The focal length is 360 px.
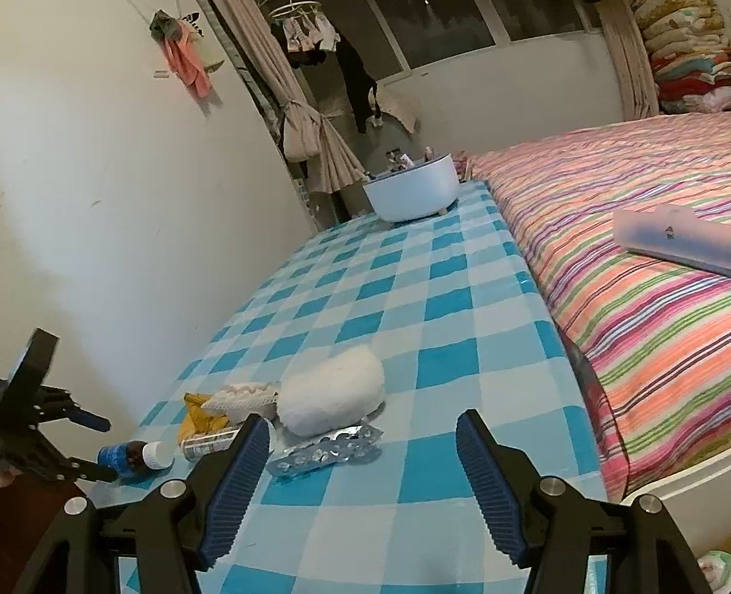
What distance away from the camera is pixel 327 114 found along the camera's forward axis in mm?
1866

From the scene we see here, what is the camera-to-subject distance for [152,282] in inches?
29.79

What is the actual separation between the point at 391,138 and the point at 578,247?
1752mm

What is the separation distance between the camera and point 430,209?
0.740m

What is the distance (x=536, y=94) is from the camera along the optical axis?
2091mm

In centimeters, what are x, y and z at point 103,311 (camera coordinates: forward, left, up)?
(60.6, 54.6, -1.9)

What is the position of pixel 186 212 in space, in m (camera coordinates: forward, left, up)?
(0.928, 0.510, 0.251)

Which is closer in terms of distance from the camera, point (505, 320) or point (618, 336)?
point (618, 336)

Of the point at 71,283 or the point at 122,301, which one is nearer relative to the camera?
the point at 71,283

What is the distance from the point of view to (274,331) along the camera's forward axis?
1.761ft

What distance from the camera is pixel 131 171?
0.750 meters

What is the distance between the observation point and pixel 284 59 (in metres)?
1.497

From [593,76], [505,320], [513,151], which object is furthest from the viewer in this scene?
[593,76]

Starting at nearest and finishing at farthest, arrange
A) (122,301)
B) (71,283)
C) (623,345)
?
(623,345)
(71,283)
(122,301)

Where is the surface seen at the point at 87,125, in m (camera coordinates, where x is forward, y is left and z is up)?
(0.617, 0.682, 0.445)

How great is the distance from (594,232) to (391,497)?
0.395 m

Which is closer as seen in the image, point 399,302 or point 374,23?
point 399,302

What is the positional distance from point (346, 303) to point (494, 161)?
865 mm

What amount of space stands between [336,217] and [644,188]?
1.780m

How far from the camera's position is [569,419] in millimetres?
192

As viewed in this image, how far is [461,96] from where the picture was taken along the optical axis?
2227 mm

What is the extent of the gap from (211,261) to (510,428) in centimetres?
96.0

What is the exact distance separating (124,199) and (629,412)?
0.990 metres
